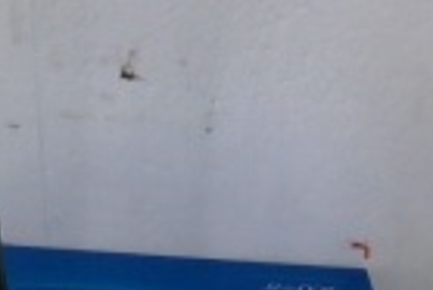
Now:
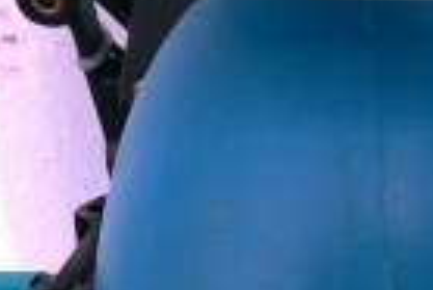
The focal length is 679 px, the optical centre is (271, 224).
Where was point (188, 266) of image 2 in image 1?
out of view
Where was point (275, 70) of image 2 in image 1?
out of view
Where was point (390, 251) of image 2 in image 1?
out of view
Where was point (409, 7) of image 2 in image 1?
out of view
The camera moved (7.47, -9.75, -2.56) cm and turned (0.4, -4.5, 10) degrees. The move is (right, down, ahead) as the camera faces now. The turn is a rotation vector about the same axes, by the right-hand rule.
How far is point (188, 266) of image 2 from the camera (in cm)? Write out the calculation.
Match in image 1: out of view, so can't triangulate
Estimated depth ≈ 6.8 cm
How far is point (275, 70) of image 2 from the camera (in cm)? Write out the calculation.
Match in image 1: out of view, so can't triangulate
Estimated depth ≈ 7.1 cm
